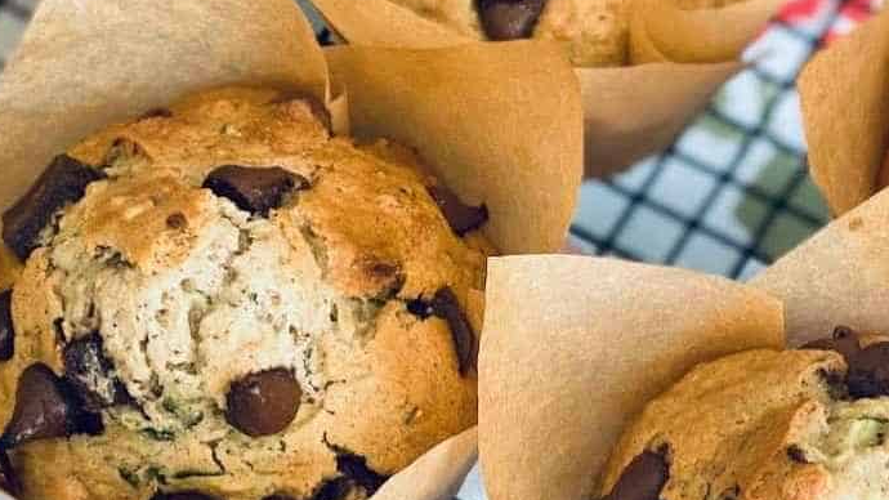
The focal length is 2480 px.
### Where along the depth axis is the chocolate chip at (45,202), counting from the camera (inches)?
approx. 12.8 inches

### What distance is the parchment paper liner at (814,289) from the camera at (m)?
approx. 0.330 metres

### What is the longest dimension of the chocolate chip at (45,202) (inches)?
approx. 0.6 inches

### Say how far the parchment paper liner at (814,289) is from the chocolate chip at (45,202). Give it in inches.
approx. 4.0 inches

